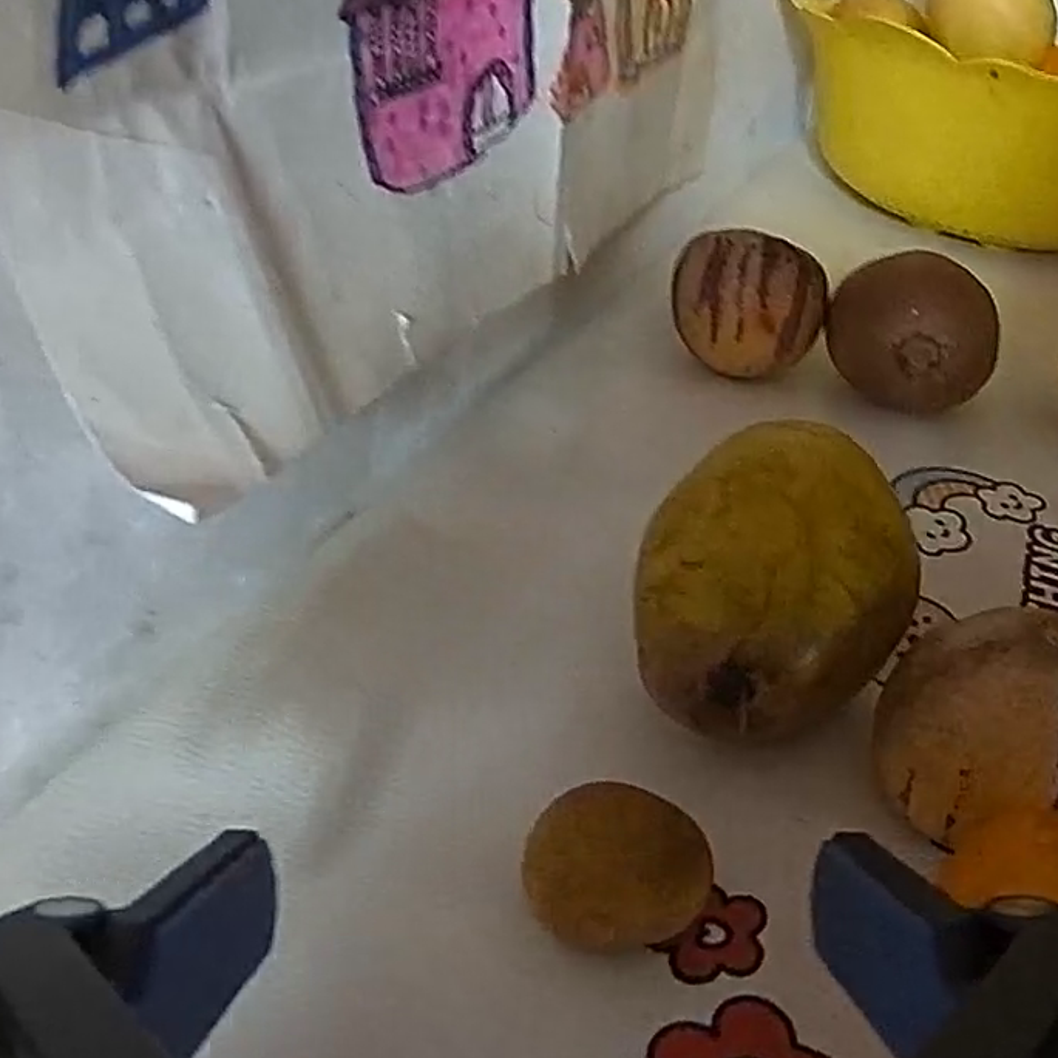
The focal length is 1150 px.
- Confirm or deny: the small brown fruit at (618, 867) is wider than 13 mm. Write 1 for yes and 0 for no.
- 1
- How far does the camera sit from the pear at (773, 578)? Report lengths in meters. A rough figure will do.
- 0.19 m.
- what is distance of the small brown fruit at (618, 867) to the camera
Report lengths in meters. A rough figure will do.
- 0.17 m.
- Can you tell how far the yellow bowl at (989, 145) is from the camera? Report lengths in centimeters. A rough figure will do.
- 45 cm.
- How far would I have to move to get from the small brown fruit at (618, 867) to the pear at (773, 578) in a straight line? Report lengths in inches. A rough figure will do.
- 2 in.
